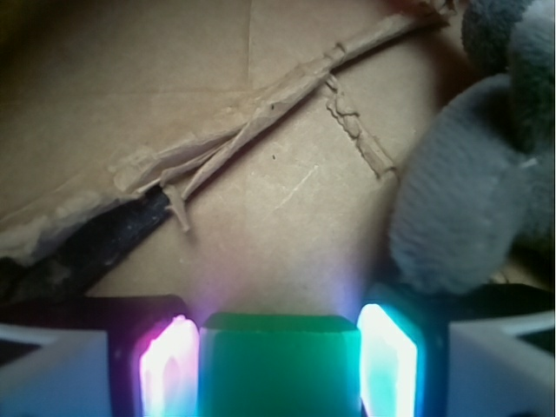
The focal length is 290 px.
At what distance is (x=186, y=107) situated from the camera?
7.1cm

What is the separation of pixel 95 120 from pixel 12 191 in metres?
0.026

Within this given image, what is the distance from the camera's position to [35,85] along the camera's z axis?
0.248 ft

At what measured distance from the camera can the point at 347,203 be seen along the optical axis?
2.60 inches

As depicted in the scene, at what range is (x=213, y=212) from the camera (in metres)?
0.066

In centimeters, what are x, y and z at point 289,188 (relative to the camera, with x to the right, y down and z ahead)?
(0.6, -0.6, 6.7)

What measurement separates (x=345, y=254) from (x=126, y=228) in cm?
4.8

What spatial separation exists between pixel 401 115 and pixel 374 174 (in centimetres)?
1.7

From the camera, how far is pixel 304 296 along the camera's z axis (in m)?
0.063

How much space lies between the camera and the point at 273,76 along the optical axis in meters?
0.071

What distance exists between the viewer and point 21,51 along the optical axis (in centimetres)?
8.0

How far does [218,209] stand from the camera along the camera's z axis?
66mm

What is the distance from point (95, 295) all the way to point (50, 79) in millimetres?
62

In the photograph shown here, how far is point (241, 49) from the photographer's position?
0.074 metres

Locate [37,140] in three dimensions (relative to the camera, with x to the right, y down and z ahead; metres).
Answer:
(-0.058, -0.019, 0.070)

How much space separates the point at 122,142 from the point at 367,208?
0.197 ft

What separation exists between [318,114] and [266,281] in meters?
0.042

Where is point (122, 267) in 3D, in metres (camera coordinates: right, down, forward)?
(-0.033, 0.013, 0.066)
